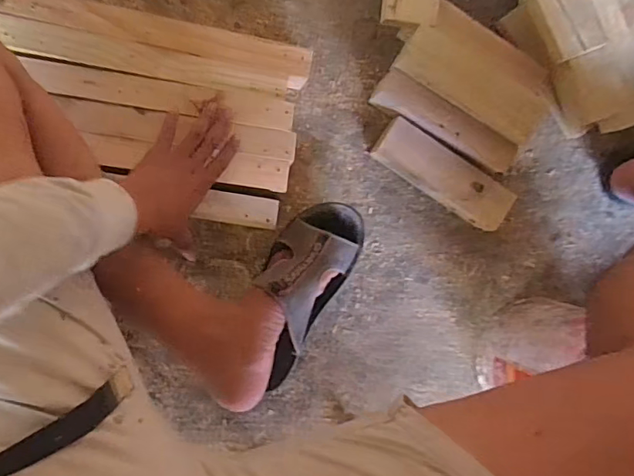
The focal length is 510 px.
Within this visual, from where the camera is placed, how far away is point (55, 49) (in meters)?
0.558

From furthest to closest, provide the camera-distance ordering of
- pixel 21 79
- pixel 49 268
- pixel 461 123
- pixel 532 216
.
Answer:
pixel 532 216, pixel 461 123, pixel 21 79, pixel 49 268

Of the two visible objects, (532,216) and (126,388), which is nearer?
(126,388)

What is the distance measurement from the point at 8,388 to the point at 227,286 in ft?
1.127

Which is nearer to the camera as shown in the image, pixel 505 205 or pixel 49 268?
pixel 49 268

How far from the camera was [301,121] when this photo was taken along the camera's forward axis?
0.696m

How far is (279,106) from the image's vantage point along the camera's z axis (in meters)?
0.624

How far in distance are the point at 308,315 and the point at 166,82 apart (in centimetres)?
33.6

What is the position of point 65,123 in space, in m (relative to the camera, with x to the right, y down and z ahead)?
(-0.240, -0.110, 0.449)

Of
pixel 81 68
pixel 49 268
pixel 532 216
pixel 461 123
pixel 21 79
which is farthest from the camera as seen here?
pixel 532 216

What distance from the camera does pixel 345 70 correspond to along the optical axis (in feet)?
2.300

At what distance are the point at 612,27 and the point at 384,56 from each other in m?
0.315

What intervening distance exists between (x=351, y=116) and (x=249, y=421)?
435 mm

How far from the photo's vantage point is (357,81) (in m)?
0.705

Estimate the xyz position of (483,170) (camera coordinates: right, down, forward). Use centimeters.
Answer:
(21.4, -9.2, 70.3)

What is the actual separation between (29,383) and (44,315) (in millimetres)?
56

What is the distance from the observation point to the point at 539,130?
760mm

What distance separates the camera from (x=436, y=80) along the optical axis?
67.1 centimetres

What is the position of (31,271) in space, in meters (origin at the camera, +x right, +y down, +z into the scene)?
(-0.190, 0.022, 0.314)

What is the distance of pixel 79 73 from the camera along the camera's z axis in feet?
1.857

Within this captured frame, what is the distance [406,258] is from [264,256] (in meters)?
0.199

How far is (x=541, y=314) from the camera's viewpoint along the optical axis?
706 mm

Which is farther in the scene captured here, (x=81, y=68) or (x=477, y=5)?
(x=477, y=5)
